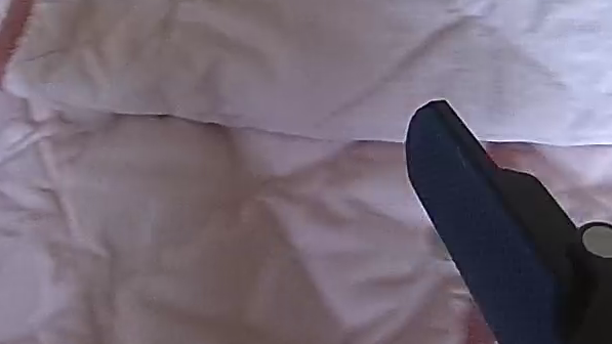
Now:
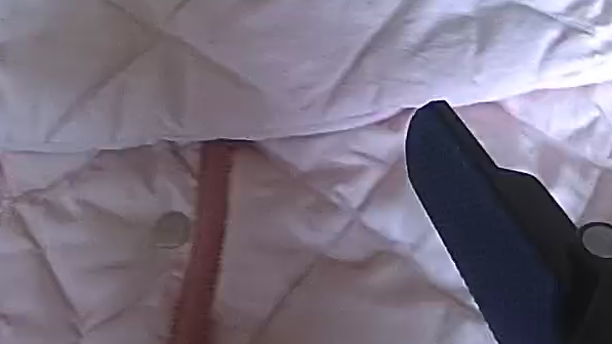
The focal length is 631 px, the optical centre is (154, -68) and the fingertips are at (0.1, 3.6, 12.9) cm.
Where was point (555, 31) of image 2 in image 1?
out of view
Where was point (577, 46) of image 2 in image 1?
out of view
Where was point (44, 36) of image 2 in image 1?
out of view
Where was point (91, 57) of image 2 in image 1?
[382, 28]
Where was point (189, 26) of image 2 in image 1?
[495, 7]
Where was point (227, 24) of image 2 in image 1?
[537, 11]
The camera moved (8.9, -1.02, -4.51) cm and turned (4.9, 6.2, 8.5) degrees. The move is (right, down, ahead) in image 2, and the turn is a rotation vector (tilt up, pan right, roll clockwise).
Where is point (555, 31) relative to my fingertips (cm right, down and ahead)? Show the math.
Match in image 1: out of view, so can't triangulate
Depth by eye ≈ 19.9 cm
Right of the camera ≈ 15.0 cm
Down from the camera ≈ 3.7 cm
From the fingertips = (right, down, depth) − fingertips = (15.0, 3.7, 19.9) − (0.1, 3.6, 12.9) = (14.9, 0.1, 7.0) cm
Between the fingers? no
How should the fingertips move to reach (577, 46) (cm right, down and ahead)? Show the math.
Match in image 1: out of view, so can't triangulate
Depth by eye ≈ 19.2 cm
Right of the camera ≈ 15.7 cm
Down from the camera ≈ 4.2 cm
From the fingertips = (right, down, depth) − fingertips = (15.7, 4.2, 19.2) − (0.1, 3.6, 12.9) = (15.6, 0.6, 6.3) cm
Between the fingers? no
